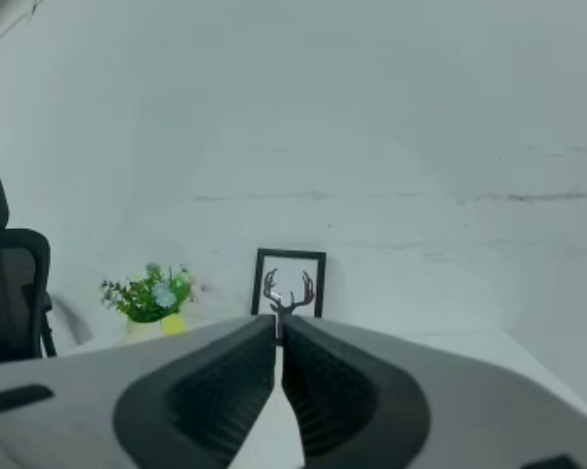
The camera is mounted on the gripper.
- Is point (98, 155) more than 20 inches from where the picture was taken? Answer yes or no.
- Yes.
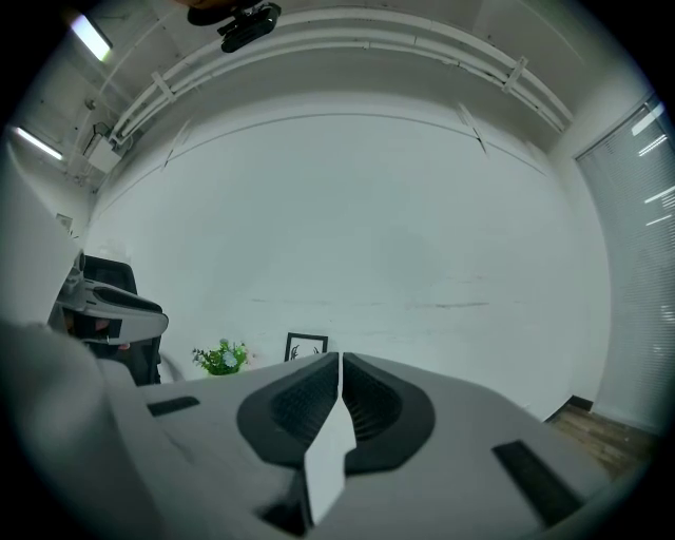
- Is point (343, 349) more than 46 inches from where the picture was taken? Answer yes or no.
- No.
